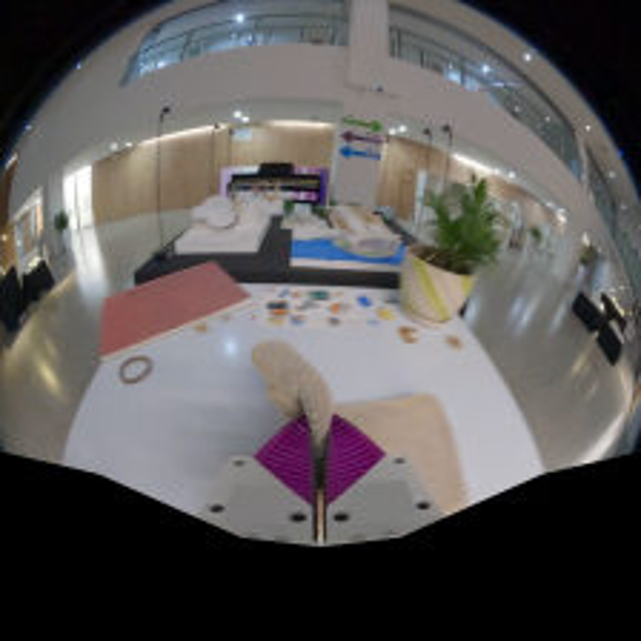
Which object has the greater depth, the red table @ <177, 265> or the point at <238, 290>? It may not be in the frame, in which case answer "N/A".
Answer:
N/A
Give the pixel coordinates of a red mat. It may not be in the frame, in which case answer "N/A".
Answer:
<173, 301>
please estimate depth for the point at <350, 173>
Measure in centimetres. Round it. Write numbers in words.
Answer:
three hundred one centimetres
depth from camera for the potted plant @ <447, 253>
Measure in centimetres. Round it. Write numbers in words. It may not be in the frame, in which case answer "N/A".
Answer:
forty-six centimetres
